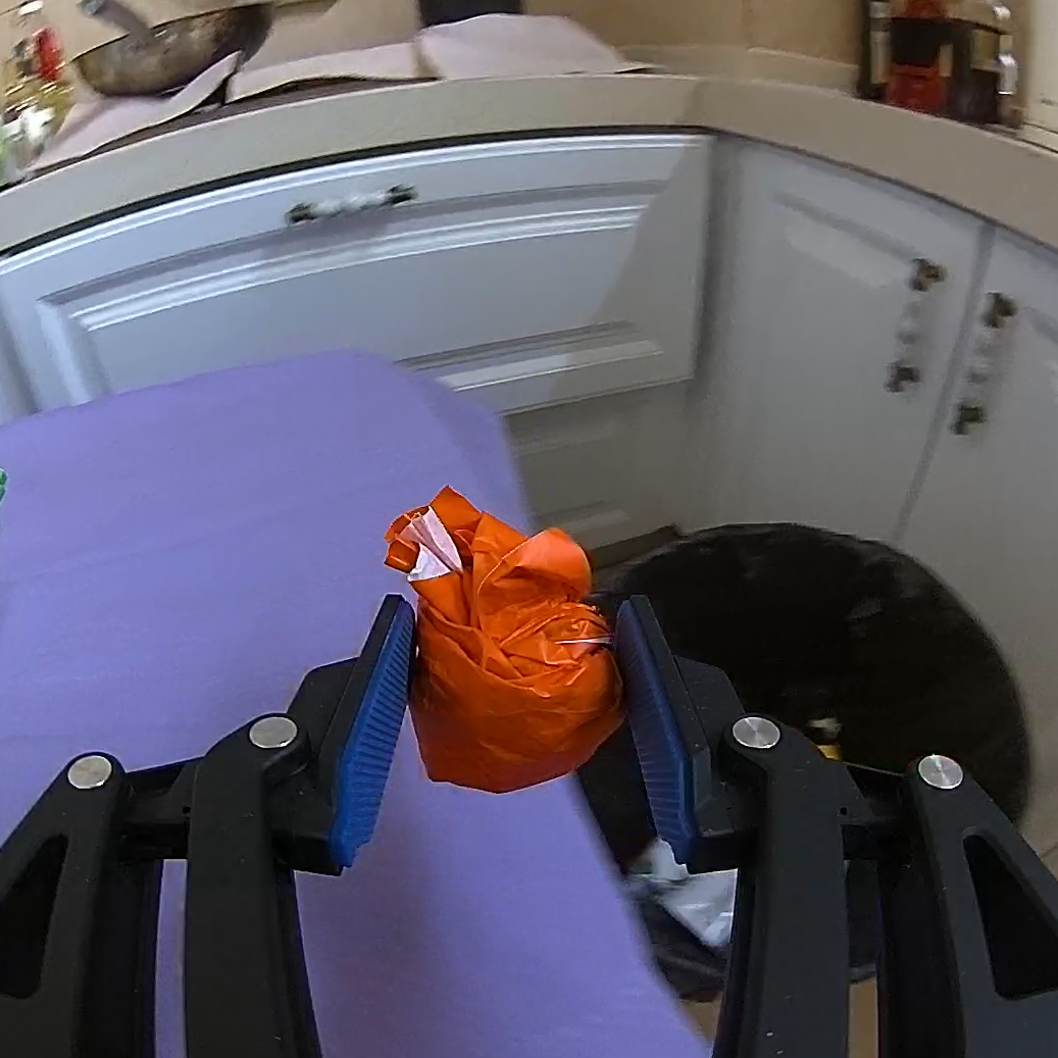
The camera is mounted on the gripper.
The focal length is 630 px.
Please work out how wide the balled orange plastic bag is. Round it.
About 3 centimeters.
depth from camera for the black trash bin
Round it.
Close to 37 centimeters.
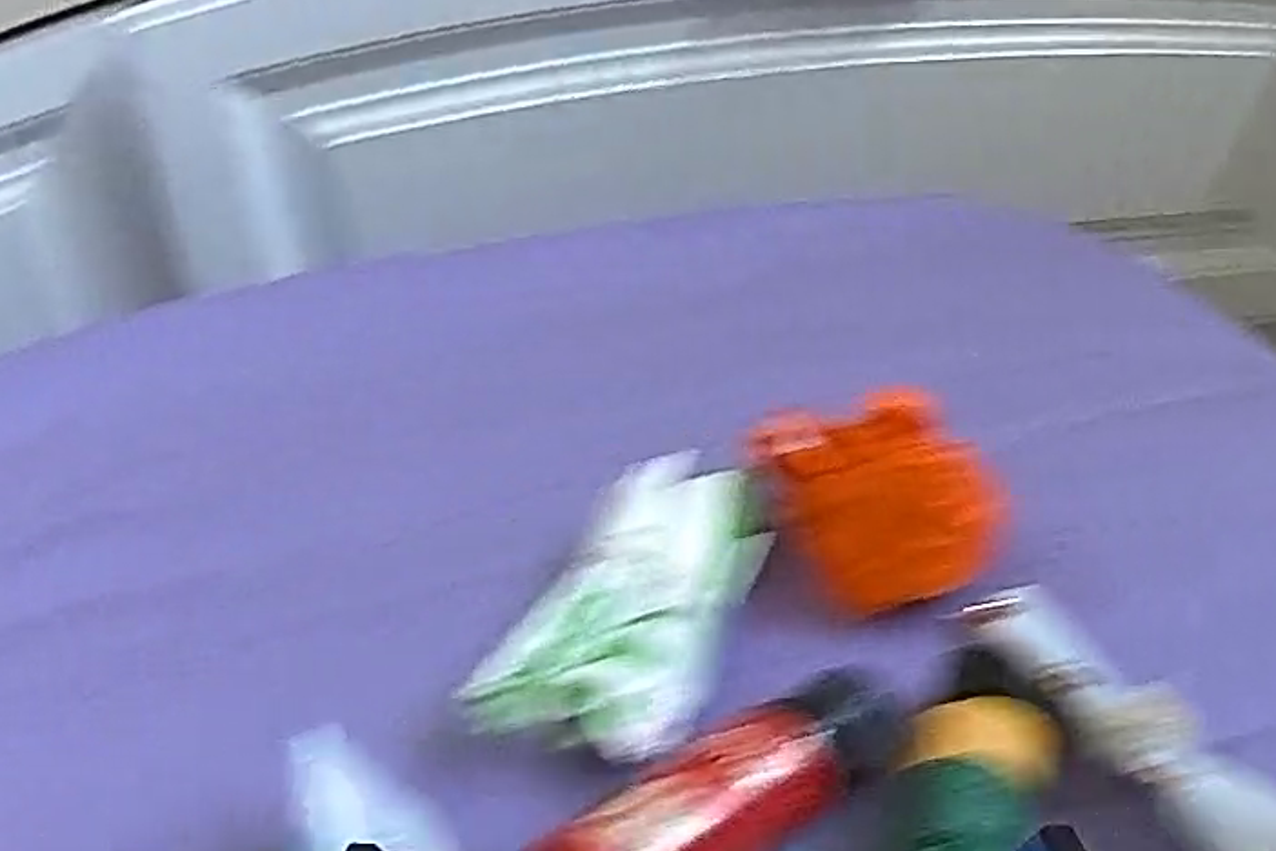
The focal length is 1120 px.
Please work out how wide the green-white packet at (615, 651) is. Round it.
About 4 centimeters.
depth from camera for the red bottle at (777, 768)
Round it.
Close to 19 centimeters.
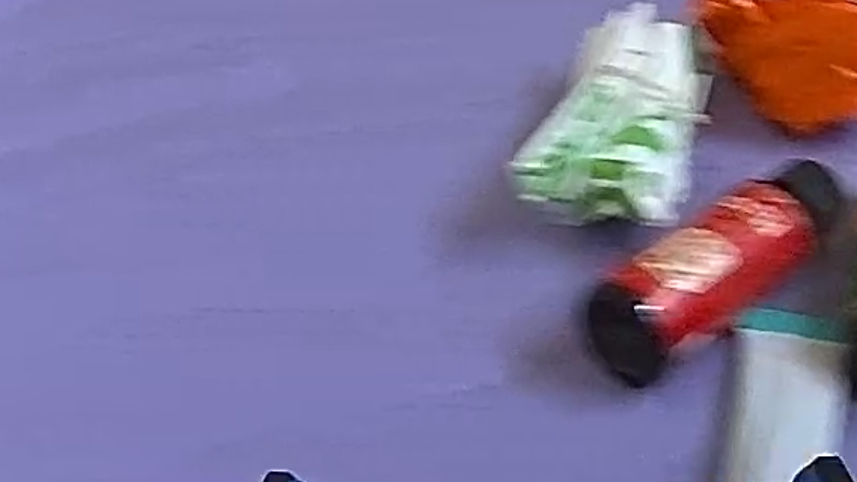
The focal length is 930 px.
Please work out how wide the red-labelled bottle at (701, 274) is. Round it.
About 2 centimeters.
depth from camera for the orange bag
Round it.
Close to 23 centimeters.
